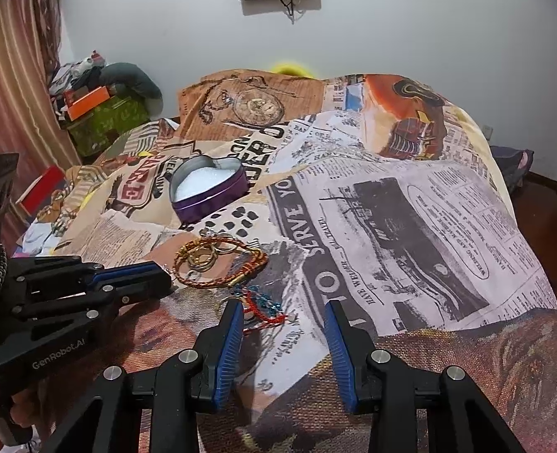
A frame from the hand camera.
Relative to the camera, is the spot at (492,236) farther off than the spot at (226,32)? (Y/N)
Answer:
N
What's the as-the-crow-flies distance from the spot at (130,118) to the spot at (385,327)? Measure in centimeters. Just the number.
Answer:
185.4
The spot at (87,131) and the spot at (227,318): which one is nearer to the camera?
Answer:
spot at (227,318)
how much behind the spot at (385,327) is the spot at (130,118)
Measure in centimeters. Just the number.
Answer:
129.9
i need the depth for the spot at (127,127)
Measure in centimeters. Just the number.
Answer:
140.8
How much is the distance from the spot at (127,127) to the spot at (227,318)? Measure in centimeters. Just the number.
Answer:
178.5
